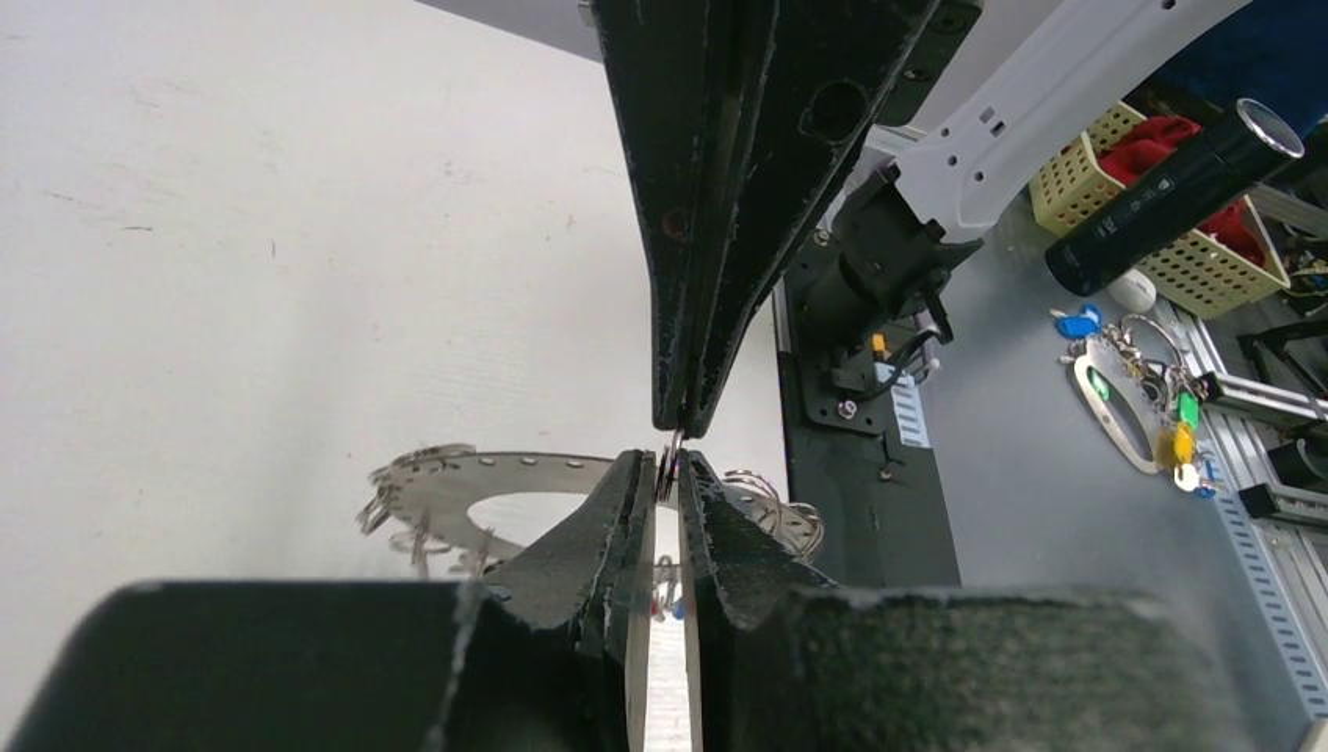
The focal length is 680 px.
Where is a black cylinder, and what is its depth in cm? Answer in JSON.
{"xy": [1247, 144], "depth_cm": 56.9}
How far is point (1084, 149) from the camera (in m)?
0.707
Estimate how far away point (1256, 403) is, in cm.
70.9
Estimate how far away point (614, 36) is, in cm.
9.9
